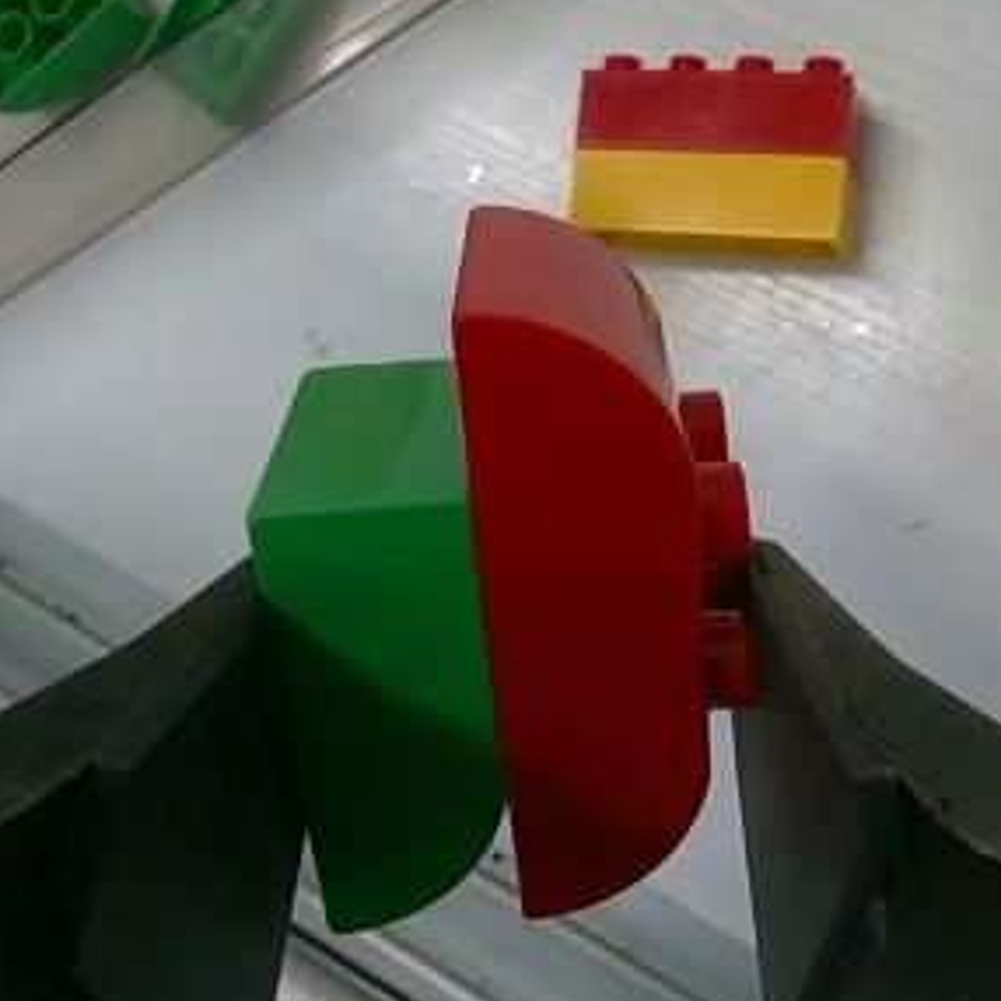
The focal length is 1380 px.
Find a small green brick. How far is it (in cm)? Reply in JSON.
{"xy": [358, 519], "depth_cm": 11.7}
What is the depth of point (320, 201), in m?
0.38
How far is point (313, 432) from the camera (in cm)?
13.1
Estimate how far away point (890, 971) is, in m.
0.07
